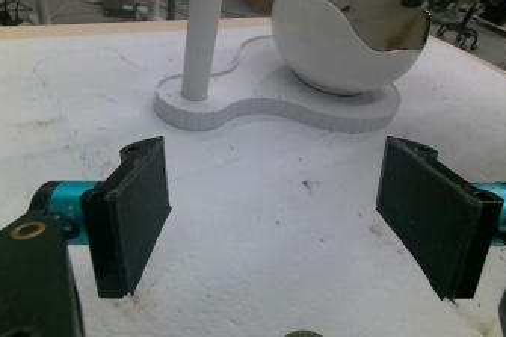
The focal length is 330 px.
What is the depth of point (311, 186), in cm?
22.1
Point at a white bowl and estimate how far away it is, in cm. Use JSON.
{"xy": [349, 38], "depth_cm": 24.0}
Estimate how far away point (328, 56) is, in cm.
25.7
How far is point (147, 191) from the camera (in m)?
0.088
